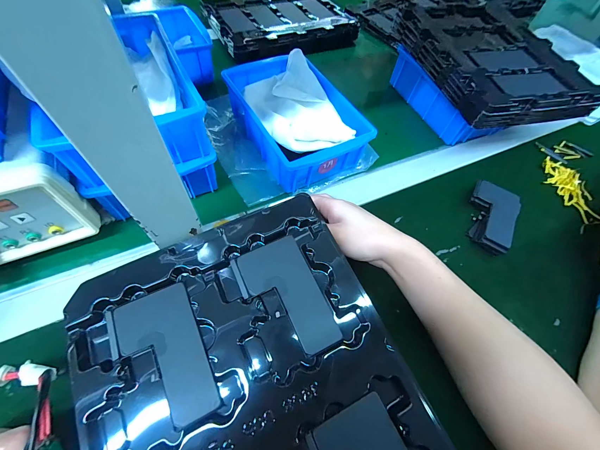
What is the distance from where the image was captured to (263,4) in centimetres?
57.7

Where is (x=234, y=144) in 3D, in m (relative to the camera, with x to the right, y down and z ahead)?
(-0.096, -0.118, 0.394)

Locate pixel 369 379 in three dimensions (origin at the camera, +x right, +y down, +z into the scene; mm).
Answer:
(50, 111, 194)

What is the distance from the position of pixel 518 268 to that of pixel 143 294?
1.379 feet

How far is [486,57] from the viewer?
0.404m

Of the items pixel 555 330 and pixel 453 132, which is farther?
pixel 453 132

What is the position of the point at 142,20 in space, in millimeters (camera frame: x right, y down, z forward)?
(-186, -243, 319)

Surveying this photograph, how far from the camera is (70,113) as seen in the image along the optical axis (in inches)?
5.02

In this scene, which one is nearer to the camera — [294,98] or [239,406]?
[239,406]

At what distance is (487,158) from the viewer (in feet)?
1.394

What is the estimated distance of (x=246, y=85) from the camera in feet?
1.293

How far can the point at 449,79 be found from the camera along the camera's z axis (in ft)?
1.269

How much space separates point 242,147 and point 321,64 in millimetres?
334

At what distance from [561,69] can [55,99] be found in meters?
0.602

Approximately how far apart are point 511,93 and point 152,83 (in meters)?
0.444

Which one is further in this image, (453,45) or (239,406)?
(453,45)

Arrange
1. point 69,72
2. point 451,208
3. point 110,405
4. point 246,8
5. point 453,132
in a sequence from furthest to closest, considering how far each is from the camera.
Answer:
point 246,8 > point 453,132 > point 451,208 > point 110,405 > point 69,72

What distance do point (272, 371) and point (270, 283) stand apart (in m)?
0.064

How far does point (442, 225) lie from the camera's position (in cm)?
35.8

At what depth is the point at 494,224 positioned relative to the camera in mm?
342

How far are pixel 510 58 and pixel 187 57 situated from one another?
48.7 cm

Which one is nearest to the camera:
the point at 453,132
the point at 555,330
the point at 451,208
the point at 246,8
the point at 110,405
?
the point at 110,405

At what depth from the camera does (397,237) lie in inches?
10.35
